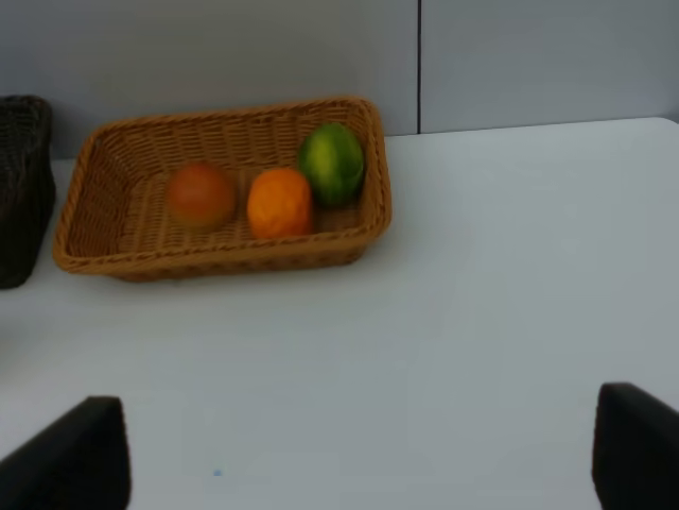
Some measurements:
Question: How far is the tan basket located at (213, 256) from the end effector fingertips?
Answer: 16.7 inches

